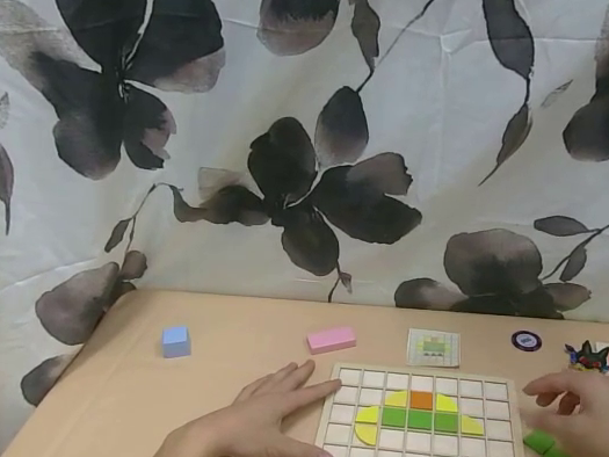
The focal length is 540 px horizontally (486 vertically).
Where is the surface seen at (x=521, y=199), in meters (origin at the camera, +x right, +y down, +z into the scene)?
(0.256, -0.037, 0.624)

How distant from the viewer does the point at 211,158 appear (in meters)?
0.65

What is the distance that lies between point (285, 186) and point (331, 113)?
4.61 inches

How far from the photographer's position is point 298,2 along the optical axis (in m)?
0.53

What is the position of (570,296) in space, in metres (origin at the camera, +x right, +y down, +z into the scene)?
(0.356, 0.100, 0.685)

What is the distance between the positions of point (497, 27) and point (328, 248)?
1.115 ft

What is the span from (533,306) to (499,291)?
0.06 metres

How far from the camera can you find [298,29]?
53.9 cm

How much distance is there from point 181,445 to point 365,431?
0.647 ft

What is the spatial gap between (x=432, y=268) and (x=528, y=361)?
18.1 cm

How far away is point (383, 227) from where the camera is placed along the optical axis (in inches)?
26.54

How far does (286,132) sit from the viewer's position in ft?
2.12

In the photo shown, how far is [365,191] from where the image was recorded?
0.65 metres

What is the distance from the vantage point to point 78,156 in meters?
0.59

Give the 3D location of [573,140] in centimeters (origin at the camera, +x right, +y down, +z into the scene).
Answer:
(29.4, -10.6, 58.0)

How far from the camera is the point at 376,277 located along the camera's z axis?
737 mm

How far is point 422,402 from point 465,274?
0.675 ft

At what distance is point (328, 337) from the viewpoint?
0.70 m
